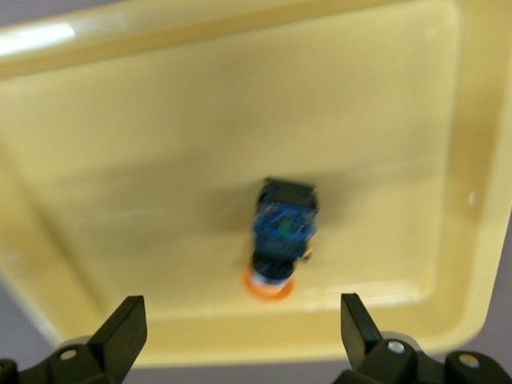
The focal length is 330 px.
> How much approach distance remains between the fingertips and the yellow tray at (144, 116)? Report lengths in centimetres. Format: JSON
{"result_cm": 4.5}
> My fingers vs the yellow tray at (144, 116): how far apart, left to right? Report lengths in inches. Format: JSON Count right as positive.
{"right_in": -2.4}
